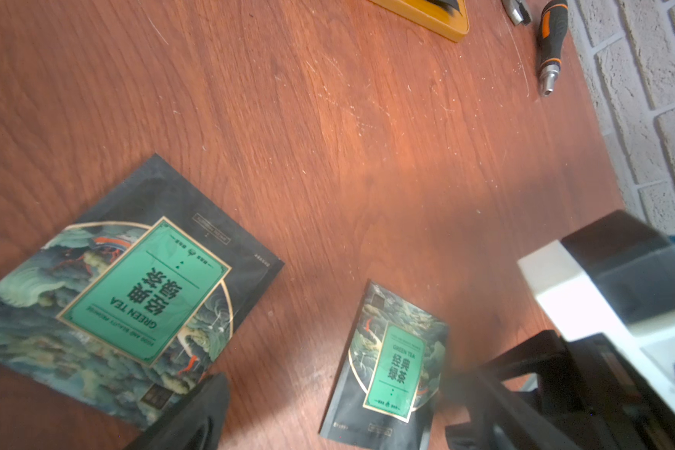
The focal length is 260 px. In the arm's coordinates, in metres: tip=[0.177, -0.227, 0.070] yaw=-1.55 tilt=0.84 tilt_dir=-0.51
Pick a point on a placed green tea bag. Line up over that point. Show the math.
Placed green tea bag: at (378, 417)
Going straight down, the gripper lands at: (295, 352)
Error right in the image ≈ 0.058 m
Error up in the image ≈ -0.041 m
Image right, in the arm's axes = (cos(yaw), sin(yaw)) = (cos(-1.55), sin(-1.55)) = (0.021, -1.000)
Image up, in the arm's axes = (-sin(yaw), cos(yaw)) = (1.000, 0.021)
Move = error right · image right + error up · image up = 0.058 · (0.021, -1.000) + (-0.041) · (1.000, 0.021) = (-0.040, -0.059) m
New position = tip + move = (0.177, -0.227) + (-0.040, -0.059) = (0.137, -0.286) m
Distance to move = √((-0.040)² + (-0.059)²) = 0.071 m
Lined up before moving (within 0.02 m)? 0.071 ≥ 0.02, so no
